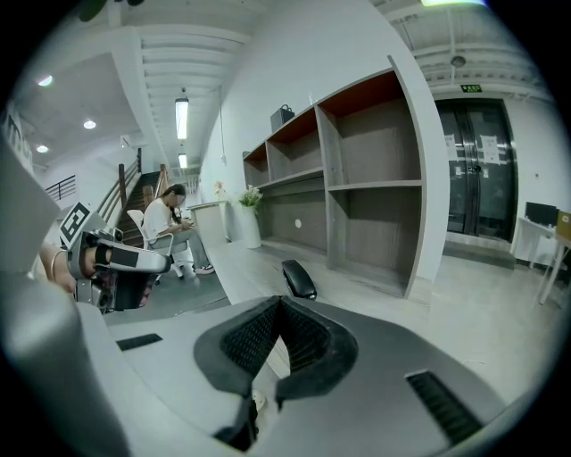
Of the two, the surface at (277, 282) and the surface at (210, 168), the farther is the surface at (210, 168).
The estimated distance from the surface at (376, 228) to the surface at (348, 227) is 10.0 cm.
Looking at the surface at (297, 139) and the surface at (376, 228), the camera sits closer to the surface at (376, 228).
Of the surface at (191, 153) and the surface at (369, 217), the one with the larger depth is the surface at (191, 153).
